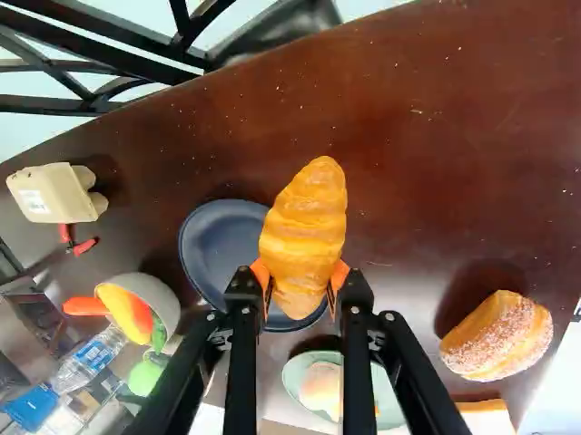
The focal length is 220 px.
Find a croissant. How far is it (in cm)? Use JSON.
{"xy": [305, 218], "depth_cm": 13.8}
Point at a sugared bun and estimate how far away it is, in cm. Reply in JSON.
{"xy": [497, 340], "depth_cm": 22.8}
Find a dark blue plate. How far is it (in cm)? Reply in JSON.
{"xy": [216, 246], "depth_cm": 34.1}
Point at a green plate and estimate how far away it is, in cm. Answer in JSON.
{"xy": [388, 406], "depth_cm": 40.5}
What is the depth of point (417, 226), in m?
0.248
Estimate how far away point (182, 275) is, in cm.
40.8
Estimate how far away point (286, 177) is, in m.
0.265
